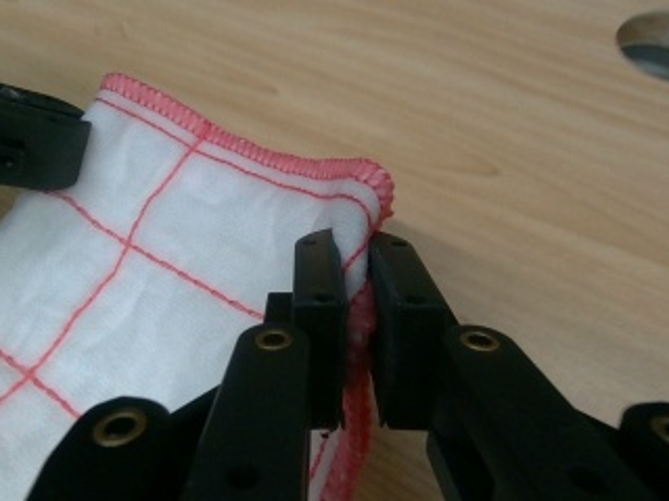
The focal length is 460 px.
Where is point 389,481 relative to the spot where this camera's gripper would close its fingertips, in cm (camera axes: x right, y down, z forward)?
(1.3, 5.3, 0.6)

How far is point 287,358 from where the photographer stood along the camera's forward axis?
66 mm

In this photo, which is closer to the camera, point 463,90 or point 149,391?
point 149,391

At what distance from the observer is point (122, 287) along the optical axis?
0.426ft

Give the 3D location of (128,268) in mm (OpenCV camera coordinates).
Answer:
(-62, 5, 132)

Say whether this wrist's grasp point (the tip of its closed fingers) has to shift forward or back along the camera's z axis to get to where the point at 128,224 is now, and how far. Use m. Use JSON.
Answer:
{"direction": "forward", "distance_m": 0.024}

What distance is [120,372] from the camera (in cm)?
11.5

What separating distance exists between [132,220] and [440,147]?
115 millimetres

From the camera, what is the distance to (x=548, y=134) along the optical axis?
180mm

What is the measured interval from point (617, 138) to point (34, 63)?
0.863 feet

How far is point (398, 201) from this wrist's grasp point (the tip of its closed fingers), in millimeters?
62

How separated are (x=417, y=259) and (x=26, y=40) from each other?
0.247 meters

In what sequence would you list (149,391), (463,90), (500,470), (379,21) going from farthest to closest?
(379,21), (463,90), (149,391), (500,470)

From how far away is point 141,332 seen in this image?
0.121 metres

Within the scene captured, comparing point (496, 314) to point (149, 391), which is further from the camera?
point (496, 314)

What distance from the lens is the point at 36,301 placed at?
13.2cm

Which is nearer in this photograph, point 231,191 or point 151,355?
point 151,355

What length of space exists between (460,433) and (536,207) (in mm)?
114

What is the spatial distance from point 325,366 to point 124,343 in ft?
0.234

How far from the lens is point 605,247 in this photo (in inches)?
6.07

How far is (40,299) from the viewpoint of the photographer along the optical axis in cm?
13.2

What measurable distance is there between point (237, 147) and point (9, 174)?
0.072 m

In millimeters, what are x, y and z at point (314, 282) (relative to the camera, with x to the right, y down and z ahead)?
(-4, 6, 80)

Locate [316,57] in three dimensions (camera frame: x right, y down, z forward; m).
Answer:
(-0.008, -0.089, 0.208)

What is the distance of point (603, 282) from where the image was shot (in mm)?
148

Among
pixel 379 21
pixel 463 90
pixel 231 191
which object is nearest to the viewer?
pixel 231 191

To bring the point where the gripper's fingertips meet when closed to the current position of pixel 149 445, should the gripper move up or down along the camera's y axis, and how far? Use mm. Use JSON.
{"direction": "down", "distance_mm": 17}
